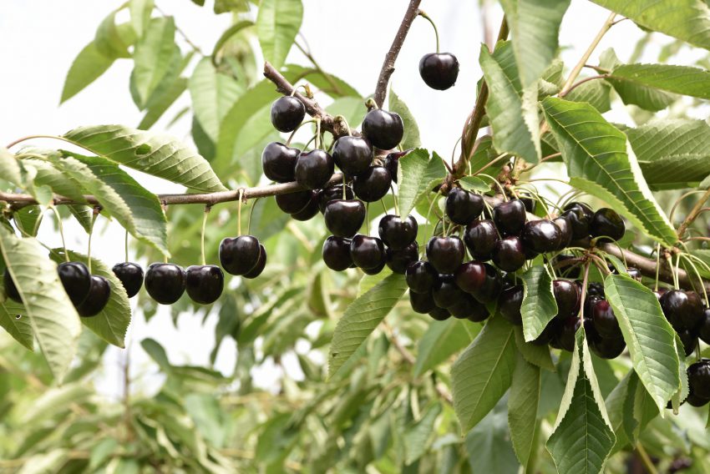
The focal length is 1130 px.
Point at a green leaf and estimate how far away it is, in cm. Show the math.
Location: (149, 155)
Edges: (67, 132), (225, 189)
Size in pixels = √((225 - 67)² + (189 - 132)²) = 168 px
Real size ≈ 10.3 cm
Distance = focal length × real size / size in pixels = 1130 × 10.3 / 168 = 69.3 cm
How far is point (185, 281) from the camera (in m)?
0.72
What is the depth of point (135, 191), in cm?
66.9
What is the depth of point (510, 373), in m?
0.77
